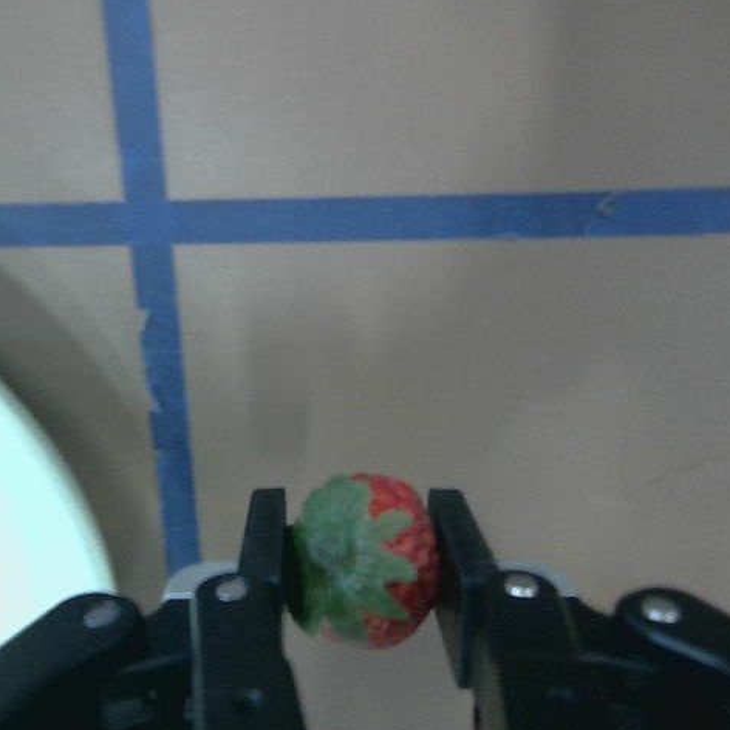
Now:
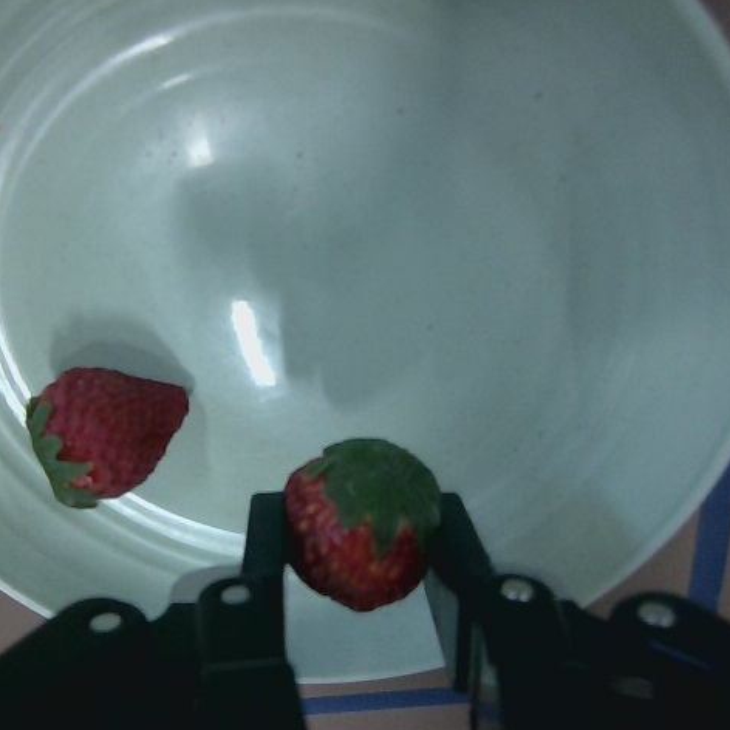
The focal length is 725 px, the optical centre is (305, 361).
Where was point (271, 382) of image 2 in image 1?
out of view
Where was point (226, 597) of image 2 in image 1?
on the gripper
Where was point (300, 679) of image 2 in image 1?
out of view
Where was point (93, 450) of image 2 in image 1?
out of view
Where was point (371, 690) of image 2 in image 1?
out of view
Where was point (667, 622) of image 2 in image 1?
on the gripper
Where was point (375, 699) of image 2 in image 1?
out of view
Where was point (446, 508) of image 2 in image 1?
on the gripper
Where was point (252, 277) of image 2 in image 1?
out of view
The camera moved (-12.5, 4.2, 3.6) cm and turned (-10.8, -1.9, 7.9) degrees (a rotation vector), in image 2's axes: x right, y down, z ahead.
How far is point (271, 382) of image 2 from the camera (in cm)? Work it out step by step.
Match in image 1: out of view, so can't triangulate
Depth by eye ≈ 17.6 cm
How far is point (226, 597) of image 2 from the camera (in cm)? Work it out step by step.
Match in image 1: it moves with the camera, so can't triangulate
Depth by eye ≈ 10.9 cm
